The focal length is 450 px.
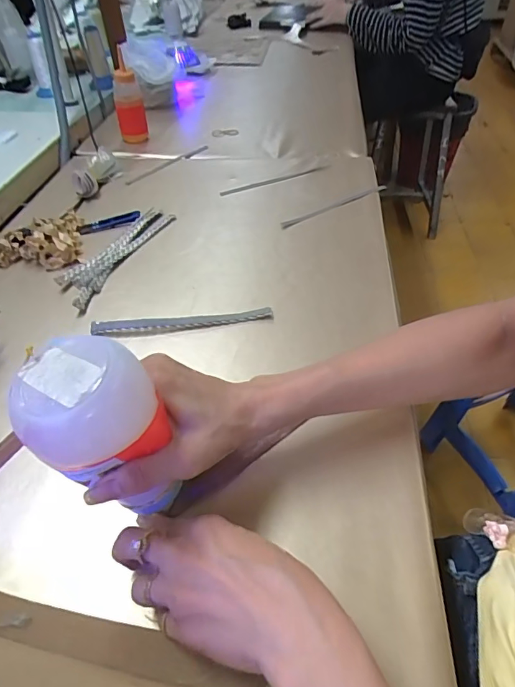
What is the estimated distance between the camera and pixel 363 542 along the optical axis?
12.34 inches

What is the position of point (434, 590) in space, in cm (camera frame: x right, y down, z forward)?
(11.5, 16.1, 29.0)

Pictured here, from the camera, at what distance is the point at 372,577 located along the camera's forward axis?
0.978 feet

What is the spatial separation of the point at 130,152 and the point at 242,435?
0.663 meters

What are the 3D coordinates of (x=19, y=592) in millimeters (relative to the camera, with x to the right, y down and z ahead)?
(-157, 164, 293)

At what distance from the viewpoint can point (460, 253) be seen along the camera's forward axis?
1.800 metres

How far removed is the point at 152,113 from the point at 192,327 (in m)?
0.645

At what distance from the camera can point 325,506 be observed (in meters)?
0.335

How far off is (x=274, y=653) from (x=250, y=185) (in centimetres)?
60.9

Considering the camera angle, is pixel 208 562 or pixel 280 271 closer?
pixel 208 562

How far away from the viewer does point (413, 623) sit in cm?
27.7

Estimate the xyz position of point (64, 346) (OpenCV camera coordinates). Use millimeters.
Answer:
(-100, 2, 231)

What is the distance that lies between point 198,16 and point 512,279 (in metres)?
1.445

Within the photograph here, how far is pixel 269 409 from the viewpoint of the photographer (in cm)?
31.1

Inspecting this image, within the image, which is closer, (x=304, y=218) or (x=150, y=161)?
(x=304, y=218)

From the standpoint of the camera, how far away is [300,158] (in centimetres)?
74.2

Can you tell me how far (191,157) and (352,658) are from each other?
2.445 feet

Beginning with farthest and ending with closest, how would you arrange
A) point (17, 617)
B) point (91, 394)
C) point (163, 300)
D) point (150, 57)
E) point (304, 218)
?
point (150, 57) > point (304, 218) > point (163, 300) > point (17, 617) > point (91, 394)

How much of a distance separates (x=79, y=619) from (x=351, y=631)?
0.170 m

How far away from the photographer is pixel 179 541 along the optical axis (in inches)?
10.24

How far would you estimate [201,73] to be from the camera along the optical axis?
1.036 metres

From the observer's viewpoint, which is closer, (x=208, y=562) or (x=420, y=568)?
(x=208, y=562)

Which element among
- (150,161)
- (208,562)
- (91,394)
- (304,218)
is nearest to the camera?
(91,394)
